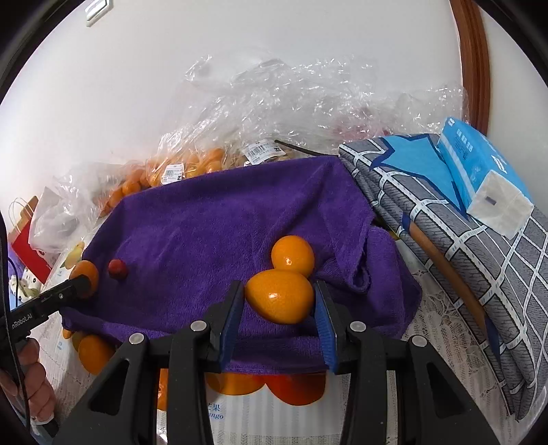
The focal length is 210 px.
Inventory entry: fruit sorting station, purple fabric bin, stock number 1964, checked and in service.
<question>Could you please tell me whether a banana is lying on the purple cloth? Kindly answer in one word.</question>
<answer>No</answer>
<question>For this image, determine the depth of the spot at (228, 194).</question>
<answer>258 mm from the camera.</answer>
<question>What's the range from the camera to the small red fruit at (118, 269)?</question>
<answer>Around 182 mm.</answer>
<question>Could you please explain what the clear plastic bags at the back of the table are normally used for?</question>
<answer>They are normally used for holding and carrying items such as food.</answer>
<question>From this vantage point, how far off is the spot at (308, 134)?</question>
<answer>Close to 284 mm.</answer>
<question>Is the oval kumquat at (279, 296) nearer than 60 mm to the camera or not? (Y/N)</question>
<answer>N</answer>
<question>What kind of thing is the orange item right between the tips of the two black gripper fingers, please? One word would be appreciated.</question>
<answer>Fruit</answer>
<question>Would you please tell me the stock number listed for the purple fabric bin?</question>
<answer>Stock number 1964</answer>
